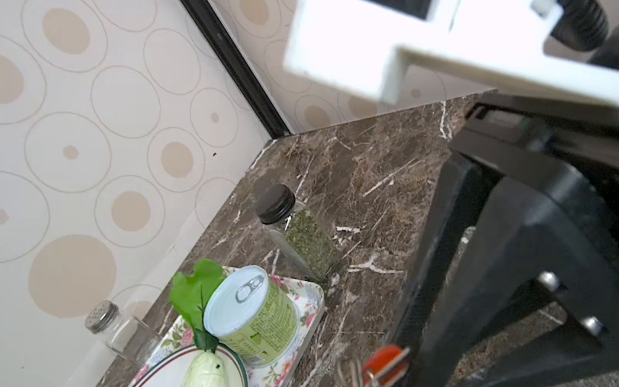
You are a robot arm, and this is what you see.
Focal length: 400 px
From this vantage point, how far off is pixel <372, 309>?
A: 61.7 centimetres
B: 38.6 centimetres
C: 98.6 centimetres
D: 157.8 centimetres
B
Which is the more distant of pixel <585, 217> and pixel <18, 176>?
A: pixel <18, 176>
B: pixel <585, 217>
A
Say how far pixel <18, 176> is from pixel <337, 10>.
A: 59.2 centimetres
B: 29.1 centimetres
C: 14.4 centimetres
A
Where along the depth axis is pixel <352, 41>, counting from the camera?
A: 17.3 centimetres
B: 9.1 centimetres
B
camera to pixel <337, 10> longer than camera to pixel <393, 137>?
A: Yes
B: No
B
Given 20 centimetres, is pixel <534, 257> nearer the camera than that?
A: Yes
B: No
A
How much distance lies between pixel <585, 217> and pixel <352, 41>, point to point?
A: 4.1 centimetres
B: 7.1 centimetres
B
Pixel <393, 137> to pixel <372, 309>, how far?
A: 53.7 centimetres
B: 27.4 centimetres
B
